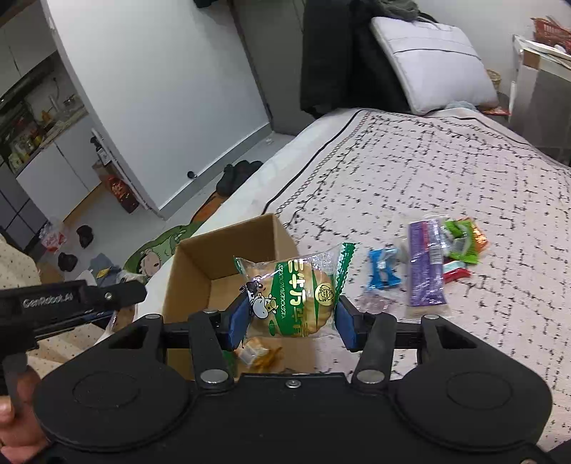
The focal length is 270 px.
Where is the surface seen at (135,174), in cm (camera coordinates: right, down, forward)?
(-77.3, -29.9, 112.1)

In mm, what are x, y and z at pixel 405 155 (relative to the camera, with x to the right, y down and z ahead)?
(212, -150, 456)

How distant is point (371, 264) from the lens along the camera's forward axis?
1.118 ft

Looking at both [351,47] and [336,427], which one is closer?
[336,427]

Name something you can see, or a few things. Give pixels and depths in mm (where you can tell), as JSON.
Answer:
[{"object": "green-and-clear wrapper", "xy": [294, 292]}, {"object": "cardboard box", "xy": [186, 285], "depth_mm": 334}, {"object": "patterned bedspread", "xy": [445, 160], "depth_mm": 427}]

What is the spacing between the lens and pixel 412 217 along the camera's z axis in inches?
14.41

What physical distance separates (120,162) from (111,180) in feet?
1.157

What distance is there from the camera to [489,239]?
29.5 cm

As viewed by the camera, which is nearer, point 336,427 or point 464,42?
point 336,427

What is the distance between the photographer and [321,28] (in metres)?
0.500

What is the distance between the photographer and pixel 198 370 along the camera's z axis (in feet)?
0.191

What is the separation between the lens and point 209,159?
55.49 inches

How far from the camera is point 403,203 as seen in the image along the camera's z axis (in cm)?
38.4

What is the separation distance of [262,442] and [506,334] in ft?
1.015

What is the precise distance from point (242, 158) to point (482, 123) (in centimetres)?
131.6

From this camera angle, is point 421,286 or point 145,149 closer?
point 421,286

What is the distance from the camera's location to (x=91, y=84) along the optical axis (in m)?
0.766

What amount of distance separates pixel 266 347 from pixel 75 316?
0.218 m
